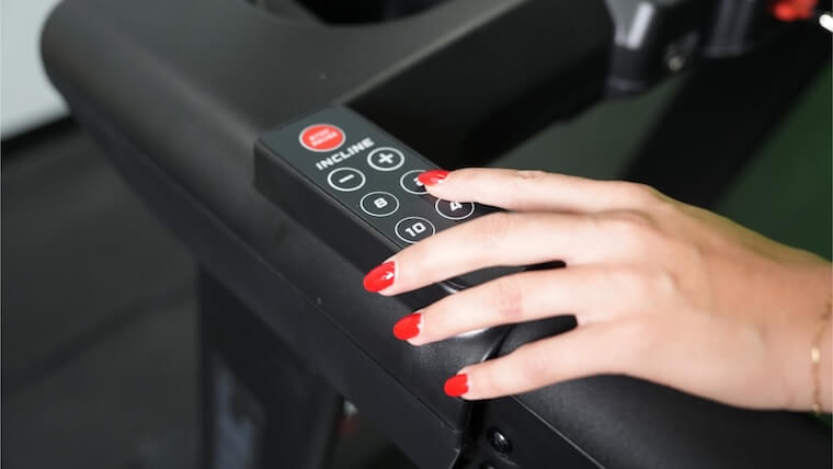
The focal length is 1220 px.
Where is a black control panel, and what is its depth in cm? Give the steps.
Location: (356, 187)
Edges: (262, 135), (510, 271)
Apparent size = sqrt((510 - 262)^2 + (271 - 135)^2) = 283 px
Actual size ≈ 11.0 cm
Depth = focal length * actual size / apparent size = 1220 * 11.0 / 283 = 47.4 cm
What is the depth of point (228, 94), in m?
0.539
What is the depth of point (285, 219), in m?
0.501
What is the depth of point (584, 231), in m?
0.422
